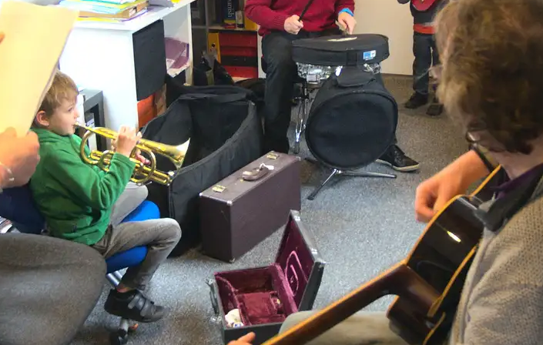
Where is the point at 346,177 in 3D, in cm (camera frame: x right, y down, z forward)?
(31, 2, 353)

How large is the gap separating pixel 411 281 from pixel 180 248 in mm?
1541

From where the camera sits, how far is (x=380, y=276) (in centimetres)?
148

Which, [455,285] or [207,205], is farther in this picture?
[207,205]

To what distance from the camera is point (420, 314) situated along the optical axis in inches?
59.2

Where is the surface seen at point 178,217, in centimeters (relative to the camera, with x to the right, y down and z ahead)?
(-32, 15, 285)

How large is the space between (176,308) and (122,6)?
1.42 m

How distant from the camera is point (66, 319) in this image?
173 centimetres

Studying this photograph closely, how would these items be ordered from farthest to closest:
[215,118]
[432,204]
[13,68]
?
[215,118] → [432,204] → [13,68]

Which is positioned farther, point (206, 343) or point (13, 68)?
point (206, 343)

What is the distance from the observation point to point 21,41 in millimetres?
1459

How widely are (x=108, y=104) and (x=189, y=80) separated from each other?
74 cm

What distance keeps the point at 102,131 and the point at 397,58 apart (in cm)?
287

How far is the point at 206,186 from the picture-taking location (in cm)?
296

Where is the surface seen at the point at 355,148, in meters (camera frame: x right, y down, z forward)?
(0.33, -0.10, 3.34)

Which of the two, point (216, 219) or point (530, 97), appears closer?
point (530, 97)

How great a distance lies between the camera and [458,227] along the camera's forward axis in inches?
57.1

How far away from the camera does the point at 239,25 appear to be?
464cm

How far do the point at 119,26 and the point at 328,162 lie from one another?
1.00 metres

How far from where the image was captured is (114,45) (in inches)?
133

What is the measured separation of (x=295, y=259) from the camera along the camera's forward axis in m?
2.53

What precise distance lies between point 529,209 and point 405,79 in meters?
3.73

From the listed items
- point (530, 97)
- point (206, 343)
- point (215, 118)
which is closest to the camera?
point (530, 97)
